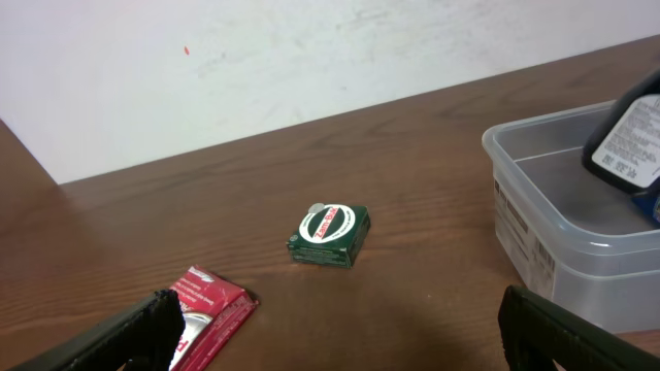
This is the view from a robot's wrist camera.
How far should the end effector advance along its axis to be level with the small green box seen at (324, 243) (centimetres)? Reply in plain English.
Projected onto the approach axis, the distance from the fingertips to the small green box seen at (324, 243) comes to 18.3cm.

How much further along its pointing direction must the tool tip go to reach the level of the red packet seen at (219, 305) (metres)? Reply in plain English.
Counting only the direction the gripper points, the red packet seen at (219, 305) is ahead of the jaw tips by 0.128m.

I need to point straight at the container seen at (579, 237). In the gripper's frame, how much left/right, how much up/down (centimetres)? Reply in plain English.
To center the container seen at (579, 237) on the tool axis, the gripper moves 12.8cm right and 2.7cm down.

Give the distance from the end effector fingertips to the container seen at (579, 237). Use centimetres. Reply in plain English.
The Euclidean distance from the gripper fingertips to the container seen at (579, 237) is 15.0cm.

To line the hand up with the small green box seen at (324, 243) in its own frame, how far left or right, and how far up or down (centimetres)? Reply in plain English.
The sideways and vertical offset from the gripper's axis to the small green box seen at (324, 243) is 0.7cm left and 11.1cm down.

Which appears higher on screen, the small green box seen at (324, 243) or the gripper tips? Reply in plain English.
The small green box seen at (324, 243) is higher in the photo.

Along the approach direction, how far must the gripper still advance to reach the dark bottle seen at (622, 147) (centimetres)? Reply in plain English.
Depth-wise, along the approach, the dark bottle seen at (622, 147) lies in front of the fingers by 12.0cm.

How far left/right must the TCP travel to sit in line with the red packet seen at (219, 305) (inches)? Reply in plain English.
Taken left-right from the claw, the red packet seen at (219, 305) is located 3.6in left.

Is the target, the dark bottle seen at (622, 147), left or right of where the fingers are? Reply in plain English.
Relative to the end effector, the dark bottle seen at (622, 147) falls on the right.

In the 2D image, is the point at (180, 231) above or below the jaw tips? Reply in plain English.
In the 2D image, the point at (180, 231) is above the jaw tips.

